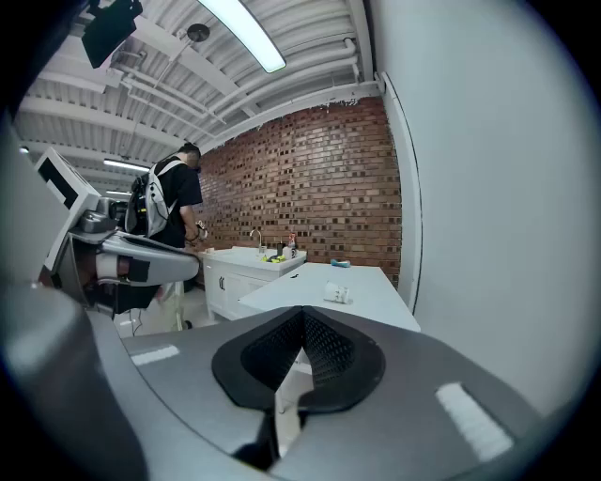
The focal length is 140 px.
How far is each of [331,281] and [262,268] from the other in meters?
0.49

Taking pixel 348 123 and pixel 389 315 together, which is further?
pixel 348 123

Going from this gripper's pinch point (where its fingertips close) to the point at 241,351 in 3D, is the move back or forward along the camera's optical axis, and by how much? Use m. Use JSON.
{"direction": "back", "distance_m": 0.060}

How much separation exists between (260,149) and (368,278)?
6.003 ft

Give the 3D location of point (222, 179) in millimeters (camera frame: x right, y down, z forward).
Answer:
(-1206, -865, 1892)

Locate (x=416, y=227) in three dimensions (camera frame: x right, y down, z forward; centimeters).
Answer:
(63.8, -5.2, 66.3)

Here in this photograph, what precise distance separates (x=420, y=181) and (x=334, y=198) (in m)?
0.71

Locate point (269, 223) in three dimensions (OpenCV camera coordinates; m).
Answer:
(-0.350, -0.153, 1.525)

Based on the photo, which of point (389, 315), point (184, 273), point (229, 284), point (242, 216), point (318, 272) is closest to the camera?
point (184, 273)

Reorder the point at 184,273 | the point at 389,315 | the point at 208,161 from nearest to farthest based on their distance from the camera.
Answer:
the point at 184,273
the point at 389,315
the point at 208,161

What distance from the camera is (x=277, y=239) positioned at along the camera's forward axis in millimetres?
1488

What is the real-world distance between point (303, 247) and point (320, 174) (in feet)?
2.39

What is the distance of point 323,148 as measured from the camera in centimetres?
127.5

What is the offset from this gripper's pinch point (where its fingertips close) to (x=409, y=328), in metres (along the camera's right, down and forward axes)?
(0.295, 0.190, 0.177)

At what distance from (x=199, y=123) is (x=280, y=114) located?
1.74 meters

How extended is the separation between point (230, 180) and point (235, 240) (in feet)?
2.83

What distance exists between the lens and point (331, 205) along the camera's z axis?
125.1 centimetres

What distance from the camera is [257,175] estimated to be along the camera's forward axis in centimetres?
160.0

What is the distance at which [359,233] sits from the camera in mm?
1160

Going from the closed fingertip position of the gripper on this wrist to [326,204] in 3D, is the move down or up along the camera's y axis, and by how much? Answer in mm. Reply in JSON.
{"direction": "up", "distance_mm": 355}

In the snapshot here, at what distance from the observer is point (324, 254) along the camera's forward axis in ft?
4.22

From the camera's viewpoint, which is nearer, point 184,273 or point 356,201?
point 184,273

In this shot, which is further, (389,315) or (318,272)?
(318,272)

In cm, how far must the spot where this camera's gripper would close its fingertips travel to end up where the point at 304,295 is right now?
46.7

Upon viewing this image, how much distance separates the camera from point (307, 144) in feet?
4.40

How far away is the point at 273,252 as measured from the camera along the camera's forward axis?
1.46 meters

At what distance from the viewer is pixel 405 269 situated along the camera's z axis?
897 millimetres
